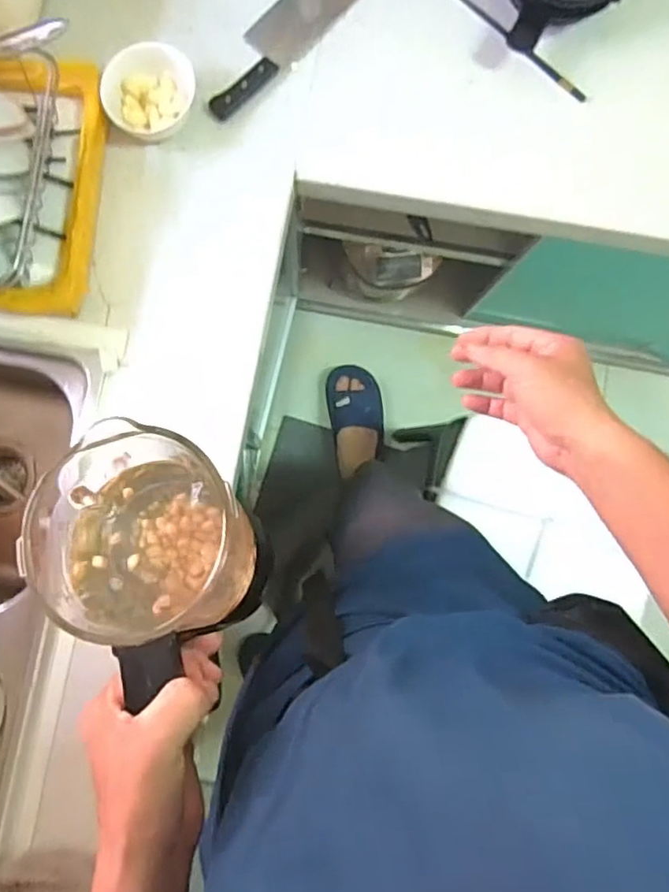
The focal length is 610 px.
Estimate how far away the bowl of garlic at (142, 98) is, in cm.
74.2
